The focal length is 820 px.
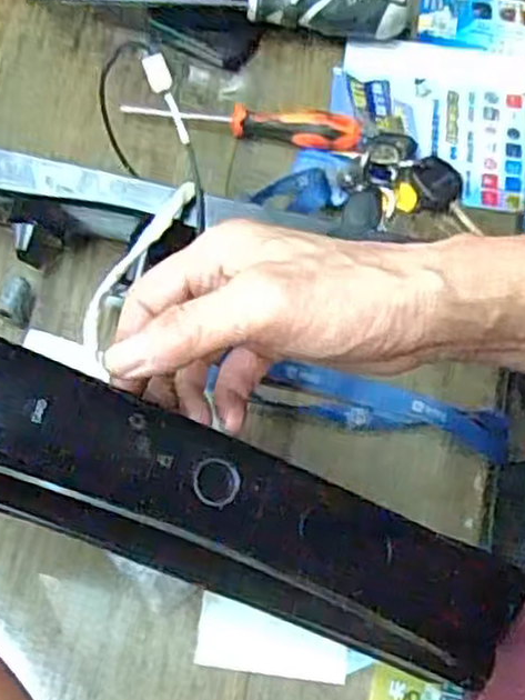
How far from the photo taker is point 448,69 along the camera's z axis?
61.8cm

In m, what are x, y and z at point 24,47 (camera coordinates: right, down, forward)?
(-0.171, -0.213, 0.593)

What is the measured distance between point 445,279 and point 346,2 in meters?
0.349

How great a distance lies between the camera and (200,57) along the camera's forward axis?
1.965 feet

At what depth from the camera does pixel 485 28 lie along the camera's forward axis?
2.092 feet

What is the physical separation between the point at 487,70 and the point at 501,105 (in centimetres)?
3.0

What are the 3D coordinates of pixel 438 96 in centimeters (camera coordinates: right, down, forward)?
(12.1, -17.5, 60.9)

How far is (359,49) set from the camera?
609mm

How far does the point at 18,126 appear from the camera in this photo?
57.7 centimetres

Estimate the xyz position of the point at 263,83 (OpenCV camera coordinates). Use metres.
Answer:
(-0.002, -0.187, 0.608)

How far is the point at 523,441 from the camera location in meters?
0.490

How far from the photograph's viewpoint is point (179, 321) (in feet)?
0.967

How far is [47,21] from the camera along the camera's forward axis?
59.4 cm

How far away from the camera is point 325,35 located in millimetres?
604
